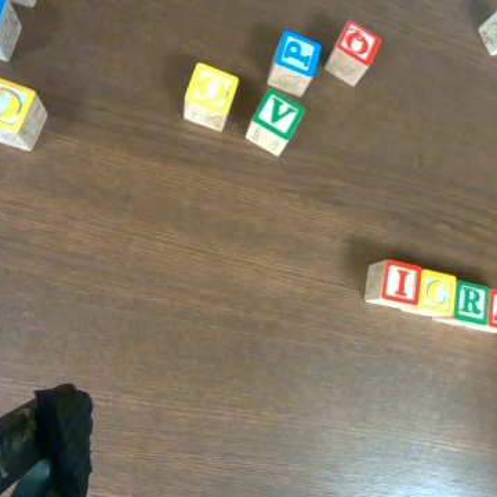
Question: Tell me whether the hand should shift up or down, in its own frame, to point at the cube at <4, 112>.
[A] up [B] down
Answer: A

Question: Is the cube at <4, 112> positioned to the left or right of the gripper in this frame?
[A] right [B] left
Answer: B

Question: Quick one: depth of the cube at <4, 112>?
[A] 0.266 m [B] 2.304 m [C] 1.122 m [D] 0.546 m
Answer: A

